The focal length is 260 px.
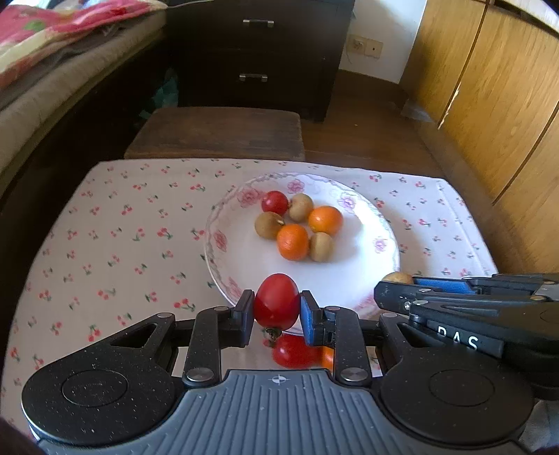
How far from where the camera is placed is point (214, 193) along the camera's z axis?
0.314m

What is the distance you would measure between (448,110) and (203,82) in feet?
3.016

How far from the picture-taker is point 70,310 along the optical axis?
18.9 centimetres

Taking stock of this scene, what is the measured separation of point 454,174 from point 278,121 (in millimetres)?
760

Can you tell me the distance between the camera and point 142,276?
0.230 meters

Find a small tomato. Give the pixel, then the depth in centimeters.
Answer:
(275, 202), 27.2 centimeters

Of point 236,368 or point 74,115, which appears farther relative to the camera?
point 74,115

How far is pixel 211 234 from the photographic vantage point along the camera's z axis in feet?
0.770

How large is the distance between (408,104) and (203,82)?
95.8 centimetres

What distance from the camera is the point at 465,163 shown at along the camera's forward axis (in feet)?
2.397

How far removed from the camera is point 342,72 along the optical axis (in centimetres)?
106.3

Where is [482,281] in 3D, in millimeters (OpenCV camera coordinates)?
(131, 28, 129)

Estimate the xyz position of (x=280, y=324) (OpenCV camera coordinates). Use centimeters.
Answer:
(0.1, 4.8, 14.0)

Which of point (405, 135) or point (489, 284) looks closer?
point (489, 284)

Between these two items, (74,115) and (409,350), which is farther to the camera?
(74,115)

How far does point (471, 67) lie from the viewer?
586 mm

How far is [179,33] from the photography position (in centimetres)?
59.7

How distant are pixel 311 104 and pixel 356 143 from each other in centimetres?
21.8

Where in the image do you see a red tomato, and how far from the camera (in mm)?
(276, 301), 140 mm

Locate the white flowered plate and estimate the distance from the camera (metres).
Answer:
[363, 280], 0.246 metres
